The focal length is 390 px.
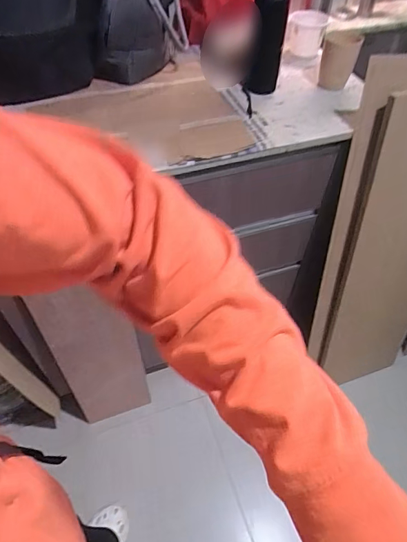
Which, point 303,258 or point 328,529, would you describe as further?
point 303,258

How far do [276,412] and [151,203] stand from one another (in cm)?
13.9

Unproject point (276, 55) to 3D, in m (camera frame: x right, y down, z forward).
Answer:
(0.151, -0.443, 0.807)

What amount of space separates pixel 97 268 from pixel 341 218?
818 millimetres

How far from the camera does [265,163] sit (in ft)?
2.62

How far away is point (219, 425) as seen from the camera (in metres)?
1.29

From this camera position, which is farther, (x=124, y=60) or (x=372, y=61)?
(x=124, y=60)

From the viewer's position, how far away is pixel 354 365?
54.33 inches

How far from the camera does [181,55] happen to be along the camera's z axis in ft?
3.02

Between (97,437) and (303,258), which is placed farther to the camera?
(97,437)

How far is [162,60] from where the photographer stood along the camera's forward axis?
2.738 ft

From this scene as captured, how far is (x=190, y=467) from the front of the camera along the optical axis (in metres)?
1.26

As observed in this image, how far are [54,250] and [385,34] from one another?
4.346ft

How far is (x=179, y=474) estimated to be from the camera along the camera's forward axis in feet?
4.12

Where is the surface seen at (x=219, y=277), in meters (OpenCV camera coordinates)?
(0.010, 0.004, 0.233)

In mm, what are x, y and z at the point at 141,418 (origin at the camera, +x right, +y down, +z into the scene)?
(-208, 497, 1325)

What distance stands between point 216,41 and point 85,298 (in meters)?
0.75

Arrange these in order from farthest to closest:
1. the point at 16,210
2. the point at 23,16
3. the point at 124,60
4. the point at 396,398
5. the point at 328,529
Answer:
the point at 396,398
the point at 124,60
the point at 23,16
the point at 328,529
the point at 16,210

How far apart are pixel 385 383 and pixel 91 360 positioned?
1.09 meters

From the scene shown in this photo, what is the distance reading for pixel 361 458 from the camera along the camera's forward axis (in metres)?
0.22

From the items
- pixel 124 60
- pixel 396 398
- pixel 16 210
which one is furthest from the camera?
pixel 396 398

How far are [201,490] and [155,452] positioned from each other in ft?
0.61

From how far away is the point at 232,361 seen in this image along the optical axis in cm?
22.9
